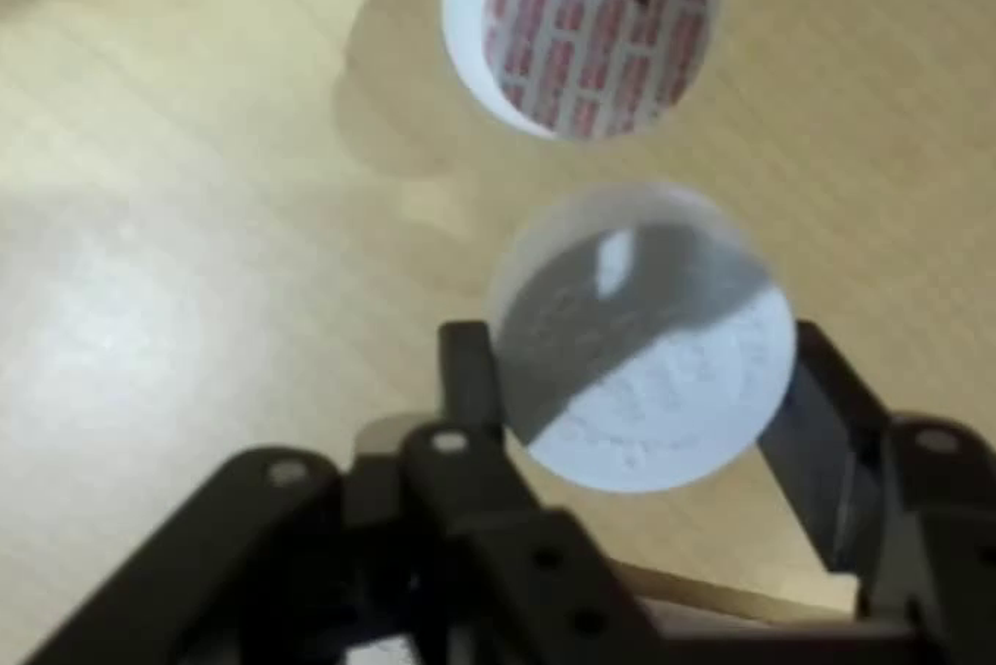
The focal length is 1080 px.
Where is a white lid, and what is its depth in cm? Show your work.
Location: (640, 314)
Endpoints: (619, 185), (670, 486)
Span in the image = √((670 - 619)² + (486 - 185)²) = 305 px
Actual span ≈ 4.5 cm
Depth = focal length · actual span / span in the image = 1080 · 4.5 / 305 = 15.9 cm
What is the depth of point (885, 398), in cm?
29.5
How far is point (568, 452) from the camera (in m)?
0.157
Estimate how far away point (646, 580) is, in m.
0.319
